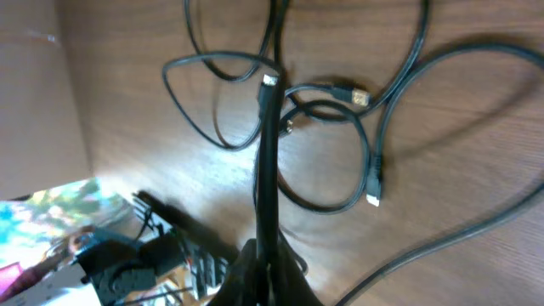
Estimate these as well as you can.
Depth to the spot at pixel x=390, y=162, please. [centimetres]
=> 23.4
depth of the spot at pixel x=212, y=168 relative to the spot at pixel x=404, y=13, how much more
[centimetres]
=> 21.2
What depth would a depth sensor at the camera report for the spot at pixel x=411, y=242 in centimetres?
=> 23.7
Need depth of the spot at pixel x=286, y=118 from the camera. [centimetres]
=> 29.1
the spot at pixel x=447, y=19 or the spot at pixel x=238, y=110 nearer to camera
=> spot at pixel x=447, y=19
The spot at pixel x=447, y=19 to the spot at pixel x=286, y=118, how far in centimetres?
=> 15.8
